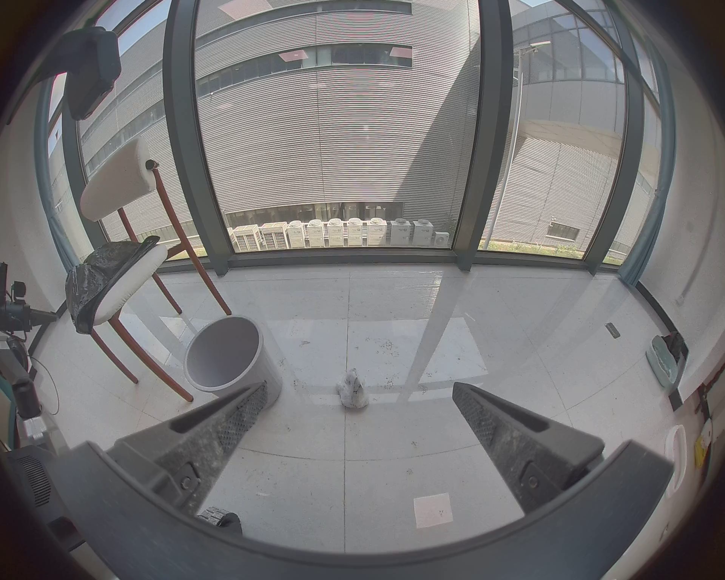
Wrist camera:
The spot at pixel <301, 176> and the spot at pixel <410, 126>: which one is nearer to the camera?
The spot at pixel <410, 126>

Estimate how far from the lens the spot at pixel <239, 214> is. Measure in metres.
0.982 meters

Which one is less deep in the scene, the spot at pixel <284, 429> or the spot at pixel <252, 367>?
The spot at pixel <252, 367>

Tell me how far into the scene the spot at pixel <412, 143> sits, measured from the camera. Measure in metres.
0.789 meters

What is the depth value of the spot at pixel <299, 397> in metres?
0.552 meters

